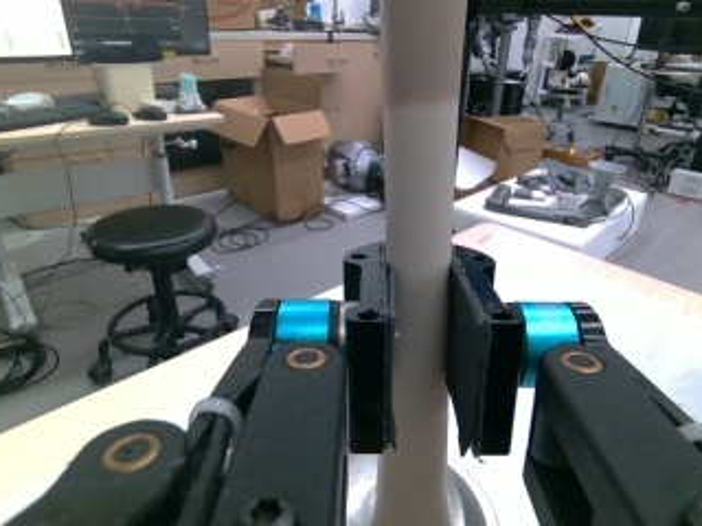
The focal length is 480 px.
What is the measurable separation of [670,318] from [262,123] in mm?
1947

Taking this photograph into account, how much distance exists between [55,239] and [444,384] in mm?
2505

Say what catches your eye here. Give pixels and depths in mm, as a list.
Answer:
- ladle handle (420, 165): 85 mm

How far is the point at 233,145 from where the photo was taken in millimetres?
2505

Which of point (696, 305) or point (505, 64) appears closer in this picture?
point (696, 305)

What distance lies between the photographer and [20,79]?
2.004m

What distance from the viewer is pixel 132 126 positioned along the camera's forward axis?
1.405 meters

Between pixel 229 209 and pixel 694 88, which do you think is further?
pixel 694 88

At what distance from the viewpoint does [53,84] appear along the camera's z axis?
2.114 m

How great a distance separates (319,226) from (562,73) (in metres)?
3.160

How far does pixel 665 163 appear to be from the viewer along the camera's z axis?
325.4 centimetres

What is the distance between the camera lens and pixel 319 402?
6.1 centimetres

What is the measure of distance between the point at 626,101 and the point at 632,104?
0.065m

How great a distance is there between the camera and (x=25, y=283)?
6.131ft

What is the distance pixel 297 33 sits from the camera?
9.212 feet

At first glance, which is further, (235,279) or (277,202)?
(277,202)

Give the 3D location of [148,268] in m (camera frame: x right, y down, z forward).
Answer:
(-0.514, 0.014, 1.226)

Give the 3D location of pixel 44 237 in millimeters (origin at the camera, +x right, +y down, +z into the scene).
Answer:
(-1402, -116, 2225)
